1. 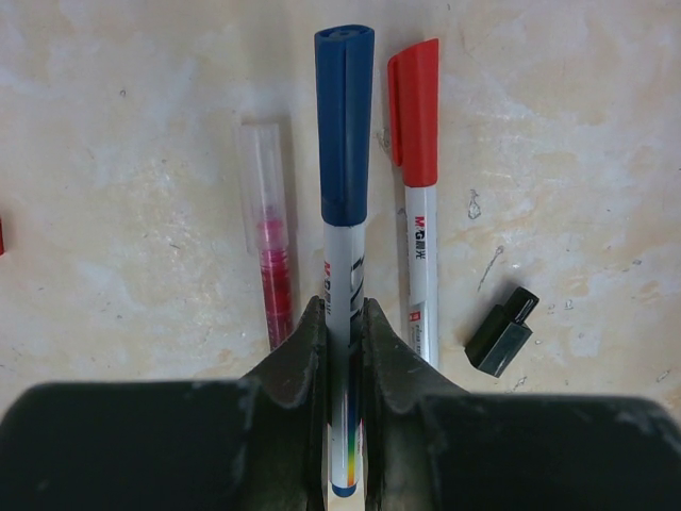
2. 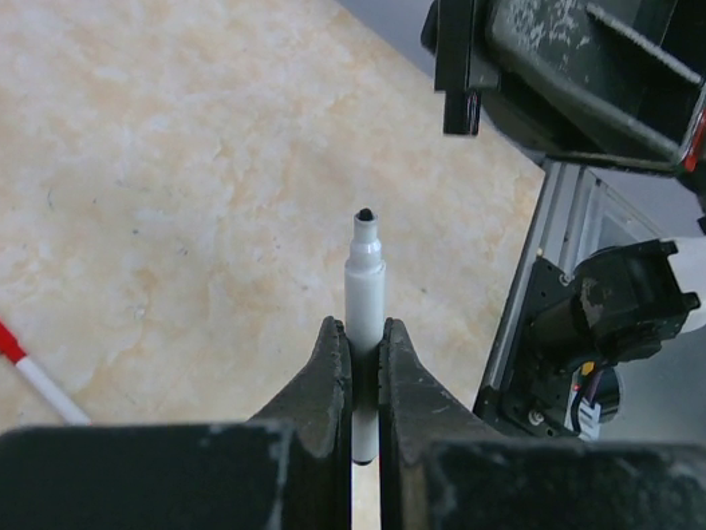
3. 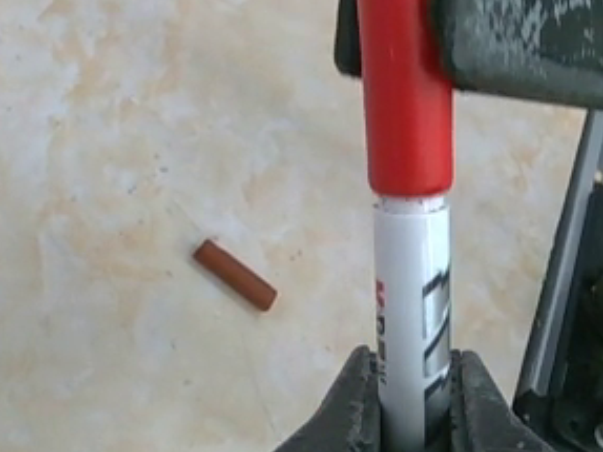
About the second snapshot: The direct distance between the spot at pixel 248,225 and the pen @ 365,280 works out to 0.33 metres.
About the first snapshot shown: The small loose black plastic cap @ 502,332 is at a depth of 0.15 metres.
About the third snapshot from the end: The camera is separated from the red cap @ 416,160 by 0.13 metres.
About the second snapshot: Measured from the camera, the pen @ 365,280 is 0.11 metres away.
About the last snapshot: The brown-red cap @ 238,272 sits 0.38 metres from the camera.
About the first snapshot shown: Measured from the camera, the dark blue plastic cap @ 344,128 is 0.08 metres away.
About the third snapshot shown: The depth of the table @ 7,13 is 0.41 metres.
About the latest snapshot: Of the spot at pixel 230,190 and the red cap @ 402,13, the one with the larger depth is the spot at pixel 230,190.
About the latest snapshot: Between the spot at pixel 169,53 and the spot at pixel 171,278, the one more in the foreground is the spot at pixel 171,278.
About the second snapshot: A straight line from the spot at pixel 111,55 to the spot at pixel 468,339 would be 0.40 metres long.
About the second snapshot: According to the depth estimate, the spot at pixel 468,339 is 0.48 metres from the camera.
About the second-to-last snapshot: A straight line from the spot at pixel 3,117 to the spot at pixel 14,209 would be 0.08 metres long.
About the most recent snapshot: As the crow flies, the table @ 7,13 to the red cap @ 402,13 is 0.35 metres.
